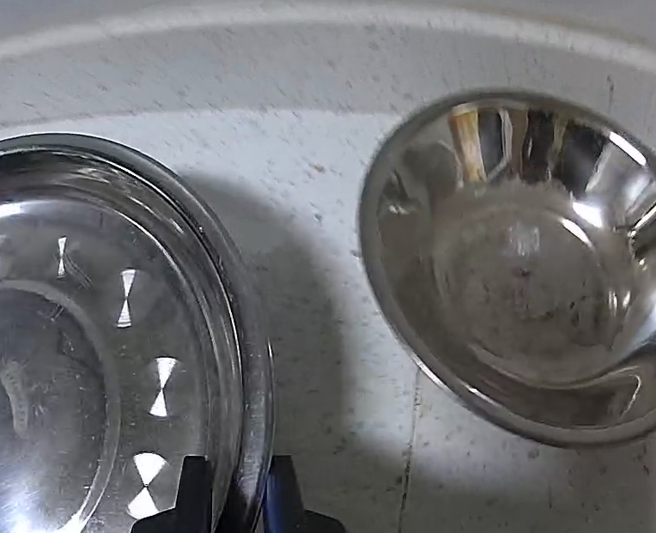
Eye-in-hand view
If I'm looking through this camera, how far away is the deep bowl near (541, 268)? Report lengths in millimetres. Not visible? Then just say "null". approximately 174 mm
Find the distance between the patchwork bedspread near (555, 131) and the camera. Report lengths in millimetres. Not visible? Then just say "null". null
